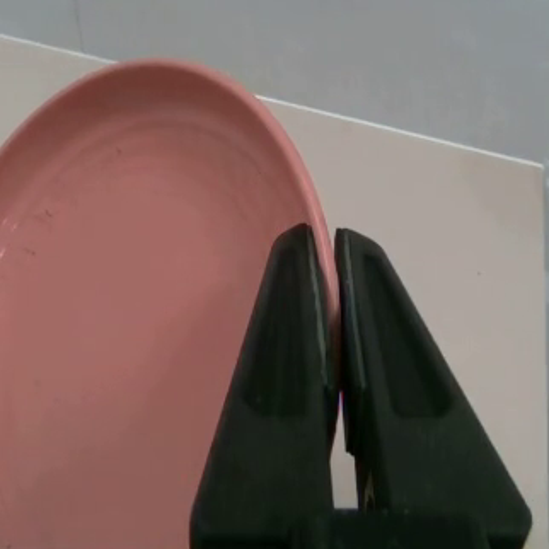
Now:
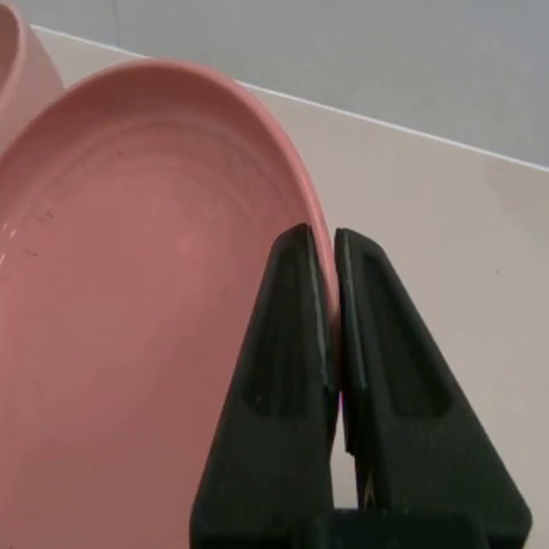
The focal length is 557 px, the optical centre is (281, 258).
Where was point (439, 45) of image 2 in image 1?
[409, 37]
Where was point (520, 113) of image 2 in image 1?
[496, 104]
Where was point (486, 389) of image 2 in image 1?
[465, 382]
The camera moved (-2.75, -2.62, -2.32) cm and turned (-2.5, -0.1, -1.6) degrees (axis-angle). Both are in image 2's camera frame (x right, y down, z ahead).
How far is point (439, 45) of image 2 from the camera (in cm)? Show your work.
In image 1: (409, 37)
Lens distortion: small
With the camera's turn undone = (409, 37) rotated by (2.5, 0.1, 1.6) degrees = (419, 12)
Disparity in y = 12 - 45 = -33 px
Pixels from centre = 12 - 258 = -246 px
Depth = (focal length · move down - pixels from centre · move ahead) / disparity = (557 · (-2.62) - (-246) · (-2.32)) / (-33) = (-1459.34 - 570.72) / (-33) = -2030.06 / (-33) = 61.5 cm
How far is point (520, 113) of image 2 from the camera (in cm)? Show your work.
In image 1: (496, 104)
Lens distortion: small
With the camera's turn undone = (496, 104) rotated by (2.5, 0.1, 1.6) degrees = (505, 84)
Disparity in y = 84 - 113 = -29 px
Pixels from centre = 84 - 258 = -174 px
Depth = (focal length · move down - pixels from centre · move ahead) / disparity = (557 · (-2.62) - (-174) · (-2.32)) / (-29) = (-1459.34 - 403.68) / (-29) = -1863.02 / (-29) = 64.2 cm
